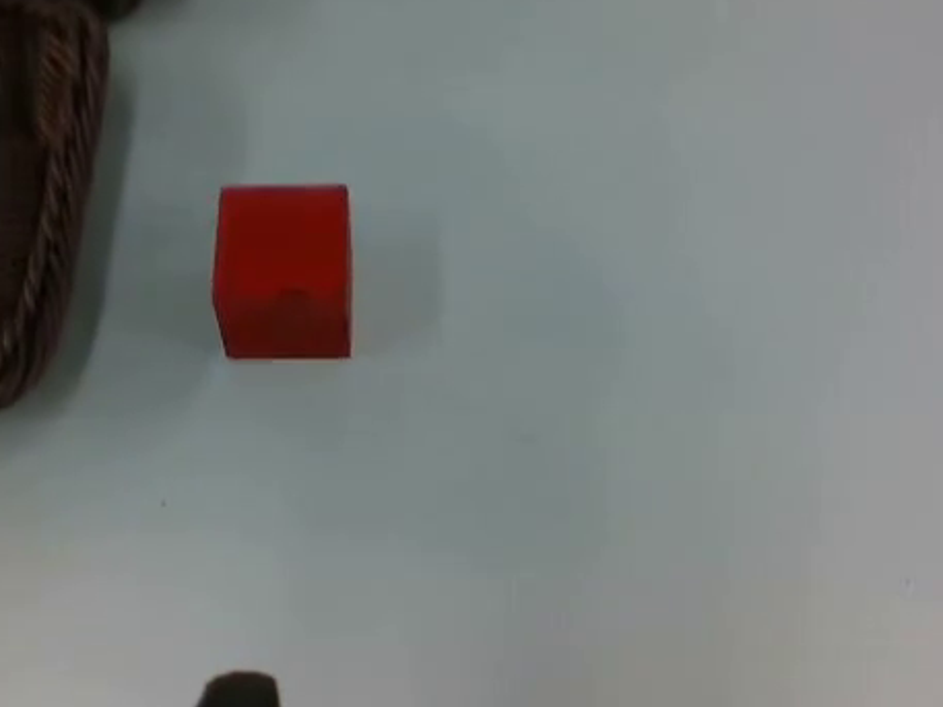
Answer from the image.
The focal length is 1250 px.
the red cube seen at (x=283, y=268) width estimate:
50 mm.
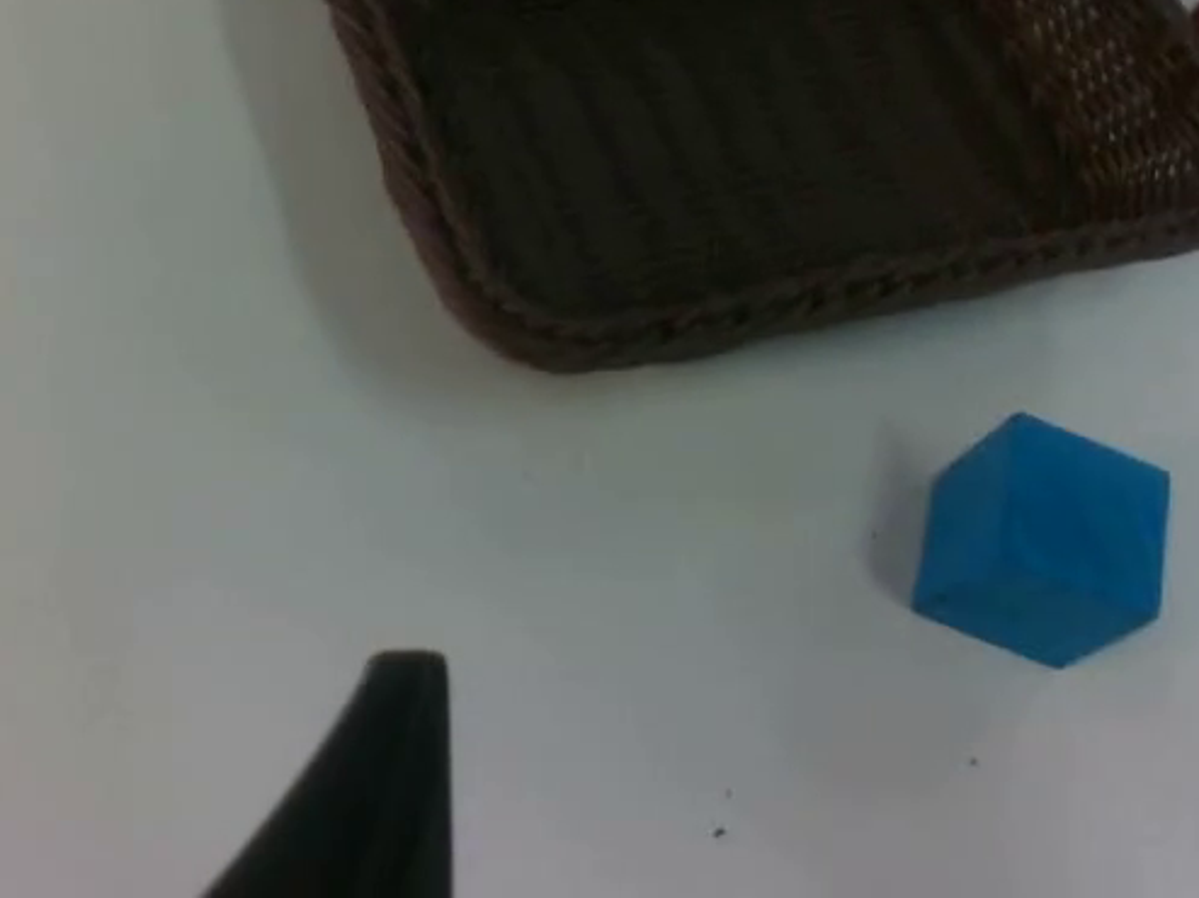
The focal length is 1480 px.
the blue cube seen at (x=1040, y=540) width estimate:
71 mm.
